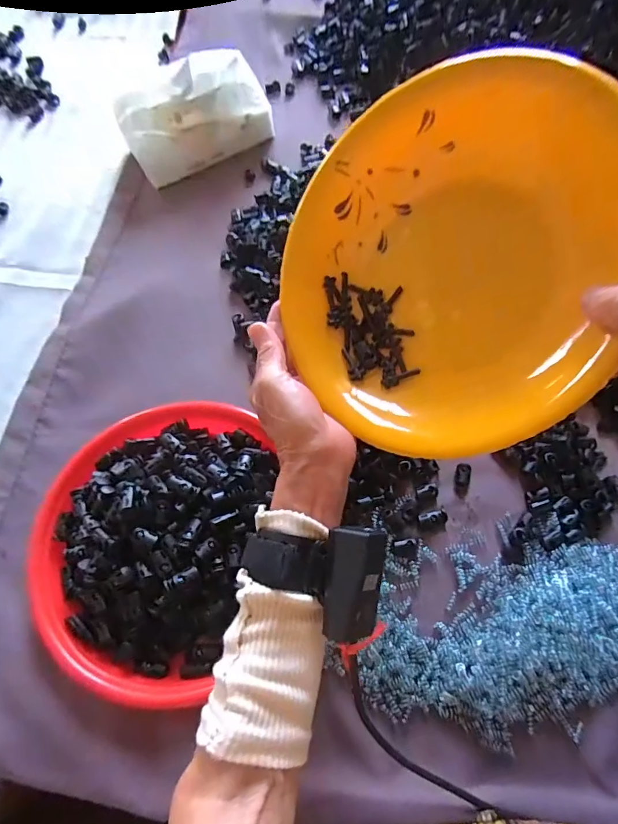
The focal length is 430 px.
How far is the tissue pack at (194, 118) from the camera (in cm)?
50.7
